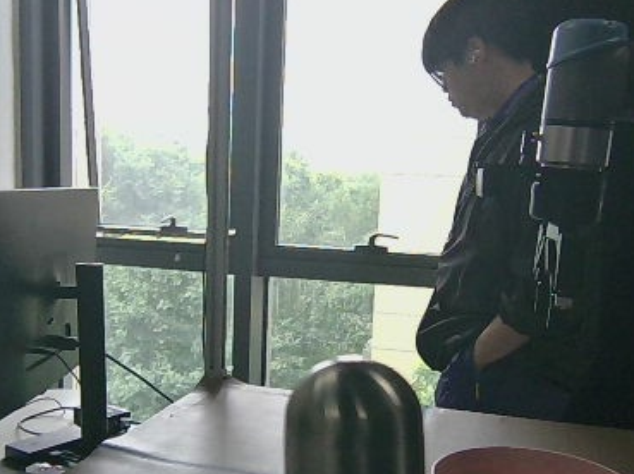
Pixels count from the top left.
Prompt: Report the depth value at the spot at (207, 316).
[A] 400.2 centimetres
[B] 143.6 centimetres
[C] 239.7 centimetres
Response: [B] 143.6 centimetres

Prompt: Report the depth value at the spot at (560, 217).
[A] 156.8 centimetres
[B] 86.0 centimetres
[C] 47.2 centimetres
Response: [B] 86.0 centimetres

Prompt: Report the depth value at the spot at (85, 327).
[A] 19.8 centimetres
[B] 67.0 centimetres
[C] 123.4 centimetres
[D] 36.4 centimetres
Response: [C] 123.4 centimetres

Prompt: Report the depth value at the spot at (588, 473).
[A] 41.2 centimetres
[B] 83.6 centimetres
Response: [B] 83.6 centimetres

Prompt: Report the depth value at the spot at (610, 83).
[A] 40.6 centimetres
[B] 83.4 centimetres
Response: [B] 83.4 centimetres

Prompt: Report the depth value at the spot at (38, 265).
[A] 73.9 centimetres
[B] 197.9 centimetres
[C] 121.0 centimetres
Response: [C] 121.0 centimetres

